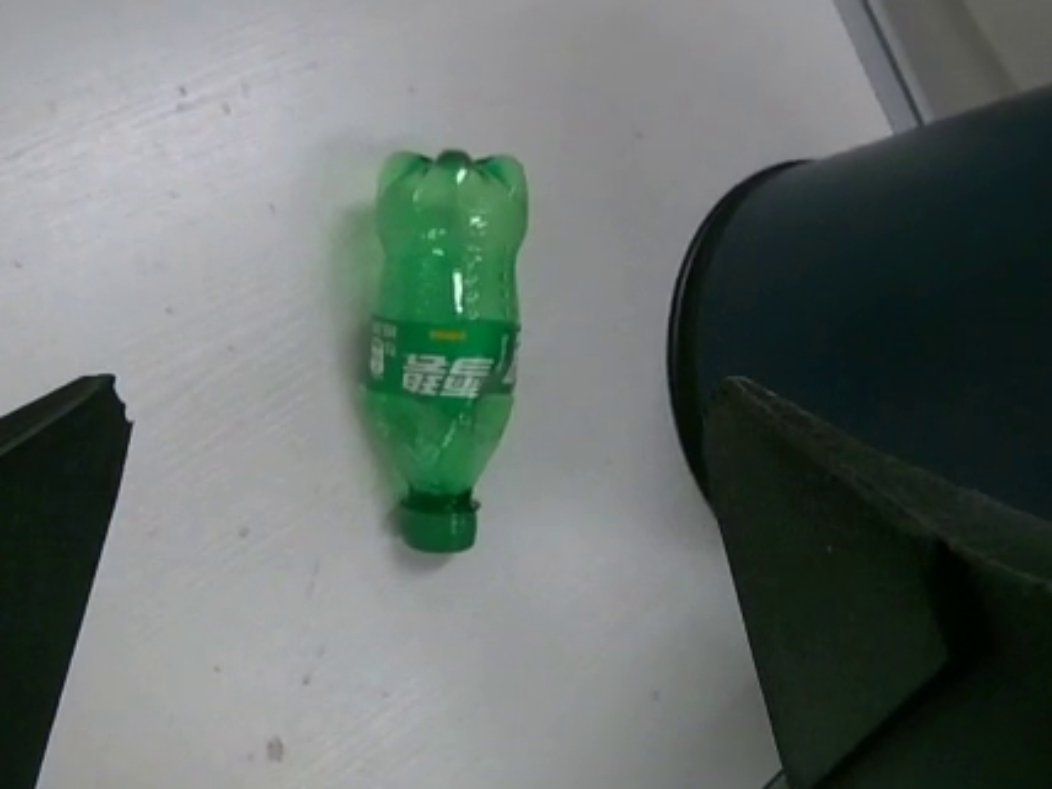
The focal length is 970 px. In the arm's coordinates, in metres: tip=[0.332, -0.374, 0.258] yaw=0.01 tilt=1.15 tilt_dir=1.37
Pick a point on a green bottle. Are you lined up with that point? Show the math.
Green bottle: pixel (443, 340)
Going straight down, the gripper lands at: (162, 456)
Offset right in the picture ≈ 0.092 m
Offset up in the picture ≈ 0.043 m
Picture right, in the arm's axes = (cos(yaw), sin(yaw)) = (cos(0.01), sin(0.01)) = (1.000, 0.010)
Picture up, in the arm's axes = (-sin(yaw), cos(yaw)) = (-0.010, 1.000)
Move = offset right × picture right + offset up × picture up = 0.092 × (1.000, 0.010) + 0.043 × (-0.010, 1.000) = (0.092, 0.044) m
Target = tip + move = (0.332, -0.374) + (0.092, 0.044) = (0.424, -0.330) m
Distance to move = √(0.092² + 0.044²) = 0.102 m
Lined up (within 0.02 m)? 0.102 ≥ 0.02, so no
